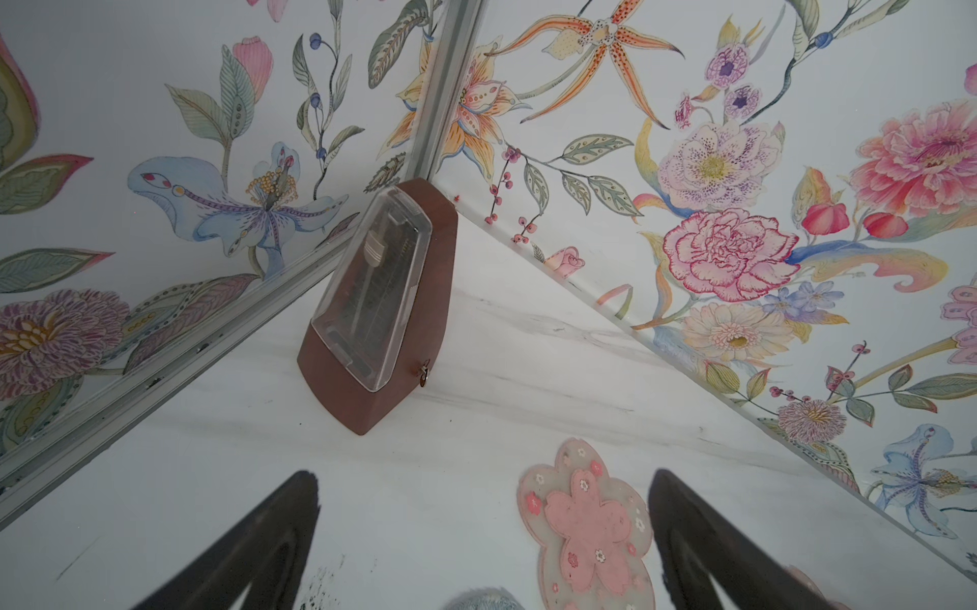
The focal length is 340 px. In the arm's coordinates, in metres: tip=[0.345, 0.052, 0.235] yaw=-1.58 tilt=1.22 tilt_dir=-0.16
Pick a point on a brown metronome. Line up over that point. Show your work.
Brown metronome: pixel (378, 295)
Going straight down, the gripper lands at: (364, 574)
Gap right in the image ≈ -0.038 m, after correcting for the viewing angle (in raw pixels, the point is right of the landing spot)
Gap up in the image ≈ 0.129 m
Image right, in the arm's axes = (cos(yaw), sin(yaw)) = (cos(-1.58), sin(-1.58)) = (-0.009, -1.000)
Image up, in the arm's axes = (-sin(yaw), cos(yaw)) = (1.000, -0.009)
Move = gap right × image right + gap up × image up = -0.038 × (-0.009, -1.000) + 0.129 × (1.000, -0.009) = (0.129, 0.037) m
Target = tip + move = (0.345, 0.052) + (0.129, 0.037) = (0.474, 0.089) m
Length of the move = √(0.129² + 0.037²) = 0.134 m
Lined up to begin with (within 0.02 m)? 0.134 ≥ 0.02, so no
